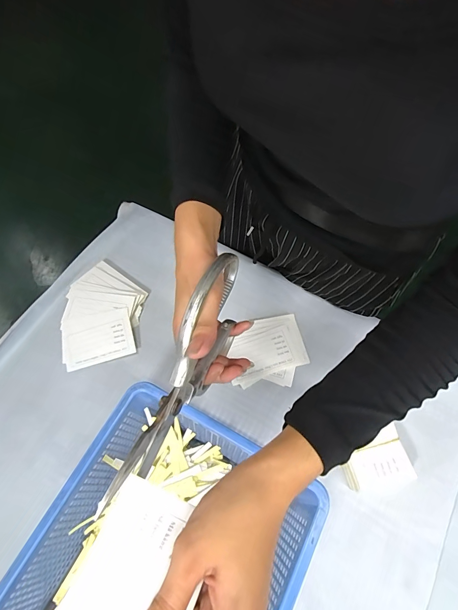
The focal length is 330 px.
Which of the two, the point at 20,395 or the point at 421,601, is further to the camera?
the point at 20,395

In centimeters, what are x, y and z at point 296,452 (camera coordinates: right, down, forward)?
(4.2, 9.2, 20.8)

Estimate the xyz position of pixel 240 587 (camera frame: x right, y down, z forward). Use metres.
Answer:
(0.006, 0.144, 0.170)

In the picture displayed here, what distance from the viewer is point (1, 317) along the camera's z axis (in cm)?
136.8

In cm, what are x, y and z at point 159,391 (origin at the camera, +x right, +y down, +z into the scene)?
(-7.8, 9.7, 37.1)

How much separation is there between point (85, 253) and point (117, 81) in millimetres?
1610

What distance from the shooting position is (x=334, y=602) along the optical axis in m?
0.371

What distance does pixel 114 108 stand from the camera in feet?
5.686

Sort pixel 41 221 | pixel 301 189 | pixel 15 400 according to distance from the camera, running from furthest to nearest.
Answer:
pixel 41 221, pixel 15 400, pixel 301 189

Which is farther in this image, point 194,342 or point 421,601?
point 421,601

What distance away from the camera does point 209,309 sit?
23.9cm

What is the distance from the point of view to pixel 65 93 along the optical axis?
162.3 cm

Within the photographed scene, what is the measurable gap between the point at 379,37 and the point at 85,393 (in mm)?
489

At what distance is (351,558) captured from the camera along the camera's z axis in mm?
387

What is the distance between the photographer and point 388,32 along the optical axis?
0.146 metres

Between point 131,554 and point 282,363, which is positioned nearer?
point 131,554

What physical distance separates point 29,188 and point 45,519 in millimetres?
1538

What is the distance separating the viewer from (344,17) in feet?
0.503

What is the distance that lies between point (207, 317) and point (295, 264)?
22.4 centimetres

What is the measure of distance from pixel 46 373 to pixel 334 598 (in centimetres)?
46.2

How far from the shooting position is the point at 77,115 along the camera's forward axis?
5.214ft

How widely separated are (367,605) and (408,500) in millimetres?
120

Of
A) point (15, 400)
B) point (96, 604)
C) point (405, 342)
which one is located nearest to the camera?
point (96, 604)
